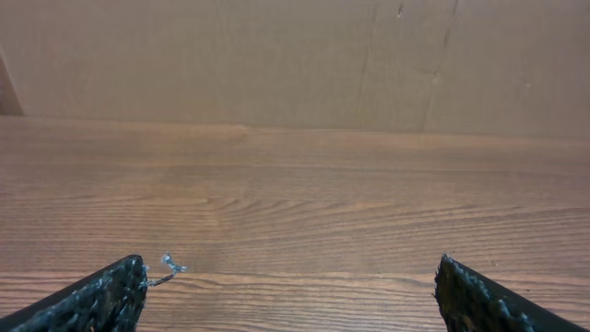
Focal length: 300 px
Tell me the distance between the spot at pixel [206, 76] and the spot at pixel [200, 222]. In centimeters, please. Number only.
32.8
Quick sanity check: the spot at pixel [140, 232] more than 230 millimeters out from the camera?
yes
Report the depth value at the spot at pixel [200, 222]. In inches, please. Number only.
14.1
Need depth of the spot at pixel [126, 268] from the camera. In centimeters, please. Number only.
8.4
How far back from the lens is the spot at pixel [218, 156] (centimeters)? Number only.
49.9
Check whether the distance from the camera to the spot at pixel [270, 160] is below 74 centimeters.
yes
